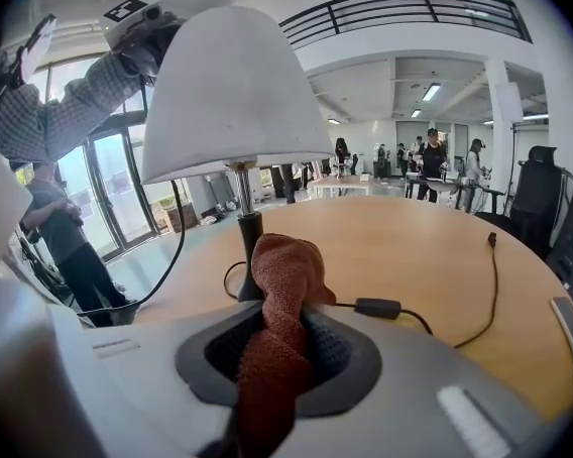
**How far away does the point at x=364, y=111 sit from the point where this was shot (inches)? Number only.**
167.4

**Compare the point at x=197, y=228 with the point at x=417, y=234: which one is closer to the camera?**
point at x=417, y=234

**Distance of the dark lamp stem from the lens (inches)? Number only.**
8.4

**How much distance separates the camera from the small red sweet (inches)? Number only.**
Not visible

